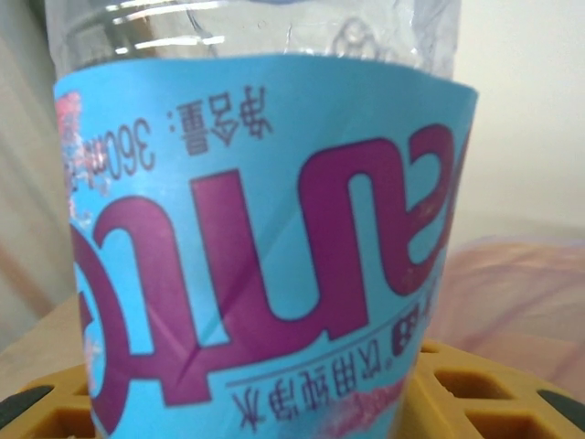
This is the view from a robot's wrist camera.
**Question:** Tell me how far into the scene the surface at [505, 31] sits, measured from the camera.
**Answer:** 365 millimeters

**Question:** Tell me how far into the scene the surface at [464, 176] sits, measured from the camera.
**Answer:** 477 millimeters

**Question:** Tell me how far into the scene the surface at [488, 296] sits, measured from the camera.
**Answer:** 307 millimeters

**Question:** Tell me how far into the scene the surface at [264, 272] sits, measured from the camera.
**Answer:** 50 millimeters

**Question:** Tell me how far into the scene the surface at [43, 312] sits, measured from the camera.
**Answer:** 781 millimeters

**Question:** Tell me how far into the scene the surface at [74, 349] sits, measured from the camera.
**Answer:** 641 millimeters

